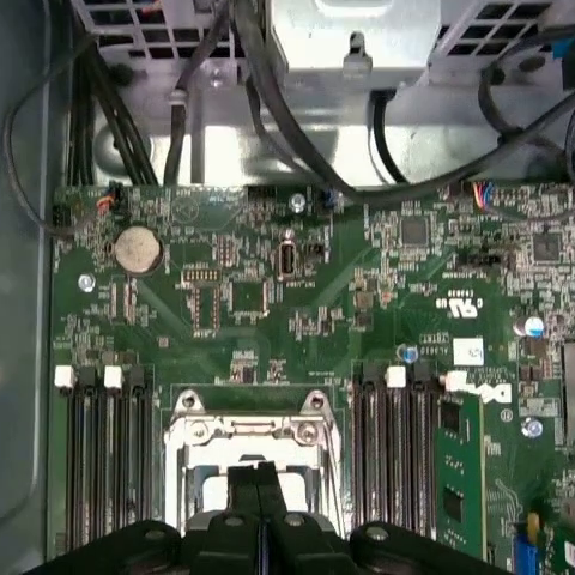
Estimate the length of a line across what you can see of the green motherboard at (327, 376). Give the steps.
Actual span ≈ 21.8 cm
Opposite edges: (54, 372), (565, 380)
Span in pixels = √((565 - 54)² + (380 - 372)²) = 511 px
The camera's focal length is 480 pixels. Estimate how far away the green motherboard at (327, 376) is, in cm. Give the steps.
Distance from the camera = focal length × actual span / span in pixels = 480 × 21.8 / 511 = 20.5 cm
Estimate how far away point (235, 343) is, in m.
0.210
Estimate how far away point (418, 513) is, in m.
0.199
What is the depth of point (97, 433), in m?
0.206
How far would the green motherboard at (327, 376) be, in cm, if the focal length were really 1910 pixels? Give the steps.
Distance from the camera = focal length × actual span / span in pixels = 1910 × 21.8 / 511 = 81.5 cm
